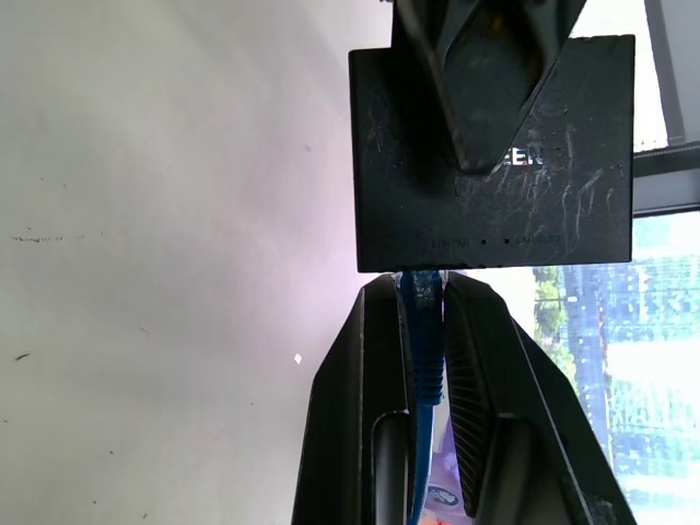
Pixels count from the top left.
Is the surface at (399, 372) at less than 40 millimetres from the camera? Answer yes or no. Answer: no
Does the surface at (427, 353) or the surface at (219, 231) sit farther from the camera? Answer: surface at (219, 231)
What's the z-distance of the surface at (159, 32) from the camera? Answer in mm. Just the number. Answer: 181
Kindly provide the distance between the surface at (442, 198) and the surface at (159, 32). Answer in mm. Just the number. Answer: 163
